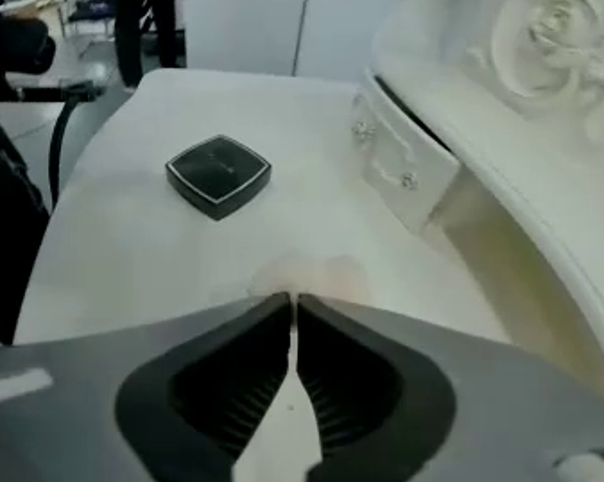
Q1. Please compute the straight-line distance between the black compact located at (219, 176) and the surface at (74, 206).
[A] 12.0 centimeters
[B] 20.8 centimeters
[C] 36.1 centimeters
A1. [A]

Q2. Is the vanity table located at (142, 251) nearer than 11 centimeters to the camera or not?
[A] Yes
[B] No
A2. [B]

Q3. Could you estimate how far the surface at (106, 241) is from the camera?
[A] 16.7 centimeters
[B] 9.5 centimeters
A3. [A]

Q4. For this image, is the black compact located at (219, 176) less than 40 centimeters away from the camera?
[A] Yes
[B] No
A4. [A]

Q5. Is distance camera to the surface at (425, 257) smaller than 30 centimeters?
[A] No
[B] Yes
A5. [B]

Q6. How far does the surface at (60, 4) lie from the point of view of this shot?
[A] 91.5 centimeters
[B] 160.3 centimeters
A6. [B]

Q7. Where along the depth axis is the surface at (266, 43), counting from the camera?
[A] 113.4 centimeters
[B] 53.5 centimeters
A7. [A]

